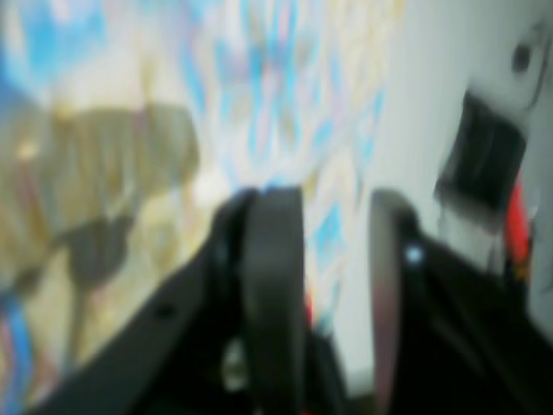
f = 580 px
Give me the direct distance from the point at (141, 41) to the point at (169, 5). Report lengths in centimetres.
1.8
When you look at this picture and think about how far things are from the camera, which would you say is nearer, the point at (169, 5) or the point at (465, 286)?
point at (465, 286)
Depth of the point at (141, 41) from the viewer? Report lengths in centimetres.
20.9
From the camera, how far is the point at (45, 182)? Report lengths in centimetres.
18.8
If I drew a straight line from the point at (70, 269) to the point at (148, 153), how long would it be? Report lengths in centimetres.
4.9
